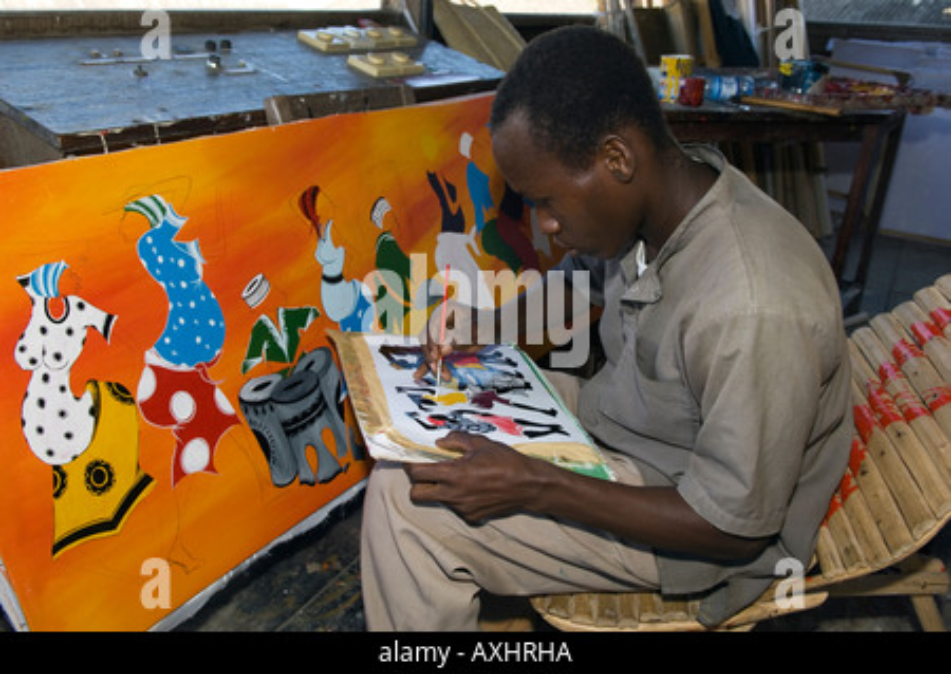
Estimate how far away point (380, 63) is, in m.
2.465
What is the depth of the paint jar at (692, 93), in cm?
320.9
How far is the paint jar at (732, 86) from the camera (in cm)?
341.4
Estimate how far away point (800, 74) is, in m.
3.619
